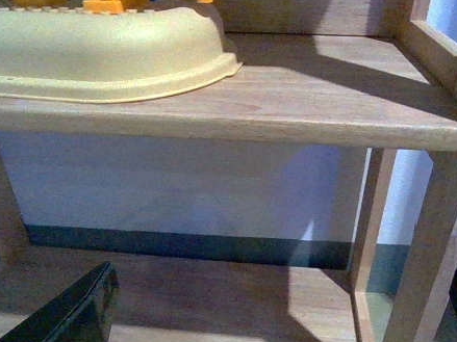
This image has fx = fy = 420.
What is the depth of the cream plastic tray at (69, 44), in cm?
31.0
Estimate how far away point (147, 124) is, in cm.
28.0
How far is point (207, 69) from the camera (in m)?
0.32
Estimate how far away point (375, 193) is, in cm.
59.2
